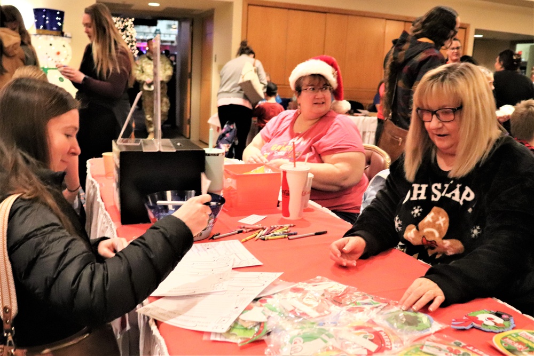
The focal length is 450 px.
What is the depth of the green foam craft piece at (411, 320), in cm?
86.9
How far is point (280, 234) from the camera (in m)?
1.390
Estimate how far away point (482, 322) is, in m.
0.875
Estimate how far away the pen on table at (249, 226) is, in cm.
146.1
